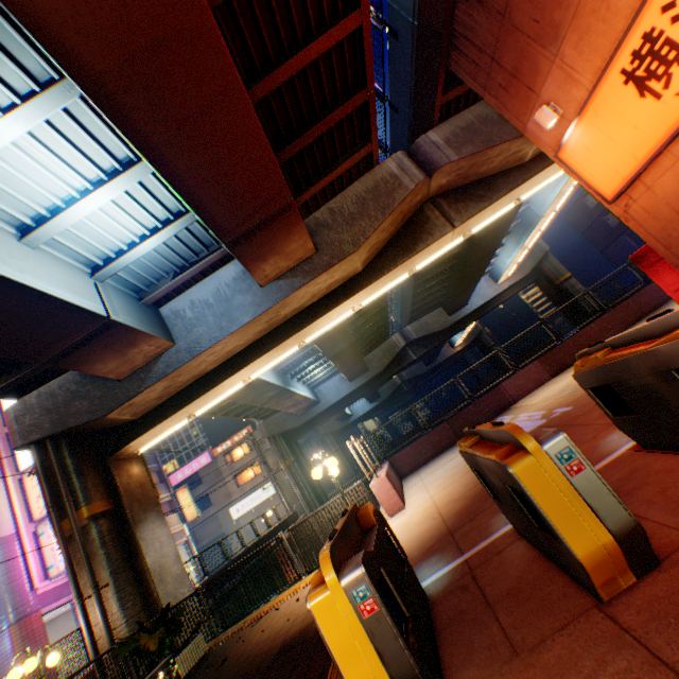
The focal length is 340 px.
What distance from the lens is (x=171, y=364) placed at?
35.0 feet

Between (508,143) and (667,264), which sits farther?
(508,143)

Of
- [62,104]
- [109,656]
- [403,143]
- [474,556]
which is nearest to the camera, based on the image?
[474,556]

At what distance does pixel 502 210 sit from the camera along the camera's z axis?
12891 mm

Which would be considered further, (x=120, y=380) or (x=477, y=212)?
(x=477, y=212)

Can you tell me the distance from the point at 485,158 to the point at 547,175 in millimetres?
3176

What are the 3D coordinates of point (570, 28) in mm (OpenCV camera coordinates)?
(4158, -5611, 6117)

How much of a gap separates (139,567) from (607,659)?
1282 cm

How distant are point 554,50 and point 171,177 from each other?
7.75 metres

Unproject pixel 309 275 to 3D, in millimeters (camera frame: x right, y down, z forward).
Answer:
(-955, -2028, 10727)

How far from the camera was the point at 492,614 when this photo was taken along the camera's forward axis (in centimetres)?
288

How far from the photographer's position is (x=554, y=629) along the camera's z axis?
2346mm

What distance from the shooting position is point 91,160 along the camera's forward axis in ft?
22.4

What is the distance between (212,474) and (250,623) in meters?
40.6

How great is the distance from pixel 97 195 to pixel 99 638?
11778 mm

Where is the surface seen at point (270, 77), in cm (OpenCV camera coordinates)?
(-146, -550, 714)

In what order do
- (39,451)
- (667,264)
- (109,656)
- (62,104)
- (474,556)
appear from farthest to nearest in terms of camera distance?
1. (39,451)
2. (109,656)
3. (667,264)
4. (62,104)
5. (474,556)

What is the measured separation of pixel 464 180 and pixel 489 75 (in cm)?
398

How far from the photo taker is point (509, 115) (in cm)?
834

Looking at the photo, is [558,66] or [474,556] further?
[558,66]

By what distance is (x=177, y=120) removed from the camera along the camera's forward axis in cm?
562

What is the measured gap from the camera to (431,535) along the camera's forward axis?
18.4ft

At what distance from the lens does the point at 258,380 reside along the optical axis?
1795 centimetres
